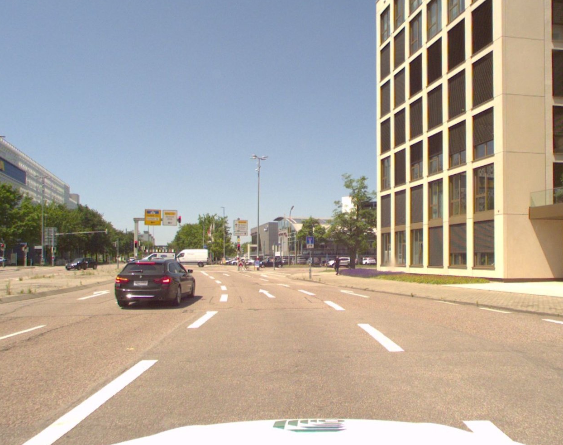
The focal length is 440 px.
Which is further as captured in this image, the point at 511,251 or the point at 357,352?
the point at 511,251

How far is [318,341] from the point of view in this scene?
7412 mm

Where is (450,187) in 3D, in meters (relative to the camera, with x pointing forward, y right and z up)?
(31.55, 12.39, 2.46)

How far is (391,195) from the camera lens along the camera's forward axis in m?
39.8

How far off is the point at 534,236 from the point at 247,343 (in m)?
24.7

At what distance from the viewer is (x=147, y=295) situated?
41.3 ft

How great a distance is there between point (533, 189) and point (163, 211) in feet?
127

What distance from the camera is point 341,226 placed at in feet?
185

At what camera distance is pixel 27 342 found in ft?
26.6

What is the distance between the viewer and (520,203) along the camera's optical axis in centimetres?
2606

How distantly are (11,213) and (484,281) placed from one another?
270 feet

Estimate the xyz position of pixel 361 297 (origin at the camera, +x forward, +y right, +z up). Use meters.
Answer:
(16.74, 3.16, -2.88)

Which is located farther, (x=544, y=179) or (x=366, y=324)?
(x=544, y=179)

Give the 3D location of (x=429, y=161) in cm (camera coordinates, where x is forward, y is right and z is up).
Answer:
(3435, 1177, 469)

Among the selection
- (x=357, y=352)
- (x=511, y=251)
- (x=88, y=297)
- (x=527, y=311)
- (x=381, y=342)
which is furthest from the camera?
(x=511, y=251)

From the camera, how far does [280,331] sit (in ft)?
27.5

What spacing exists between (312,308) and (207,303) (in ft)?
11.7

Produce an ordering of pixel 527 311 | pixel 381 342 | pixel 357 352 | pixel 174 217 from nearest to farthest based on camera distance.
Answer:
pixel 357 352
pixel 381 342
pixel 527 311
pixel 174 217

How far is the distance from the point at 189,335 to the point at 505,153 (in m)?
24.5

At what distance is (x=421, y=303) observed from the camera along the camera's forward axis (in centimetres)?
1411

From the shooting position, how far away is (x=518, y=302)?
1422 centimetres

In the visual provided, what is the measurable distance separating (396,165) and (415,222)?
6.45 metres

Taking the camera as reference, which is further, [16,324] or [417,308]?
[417,308]
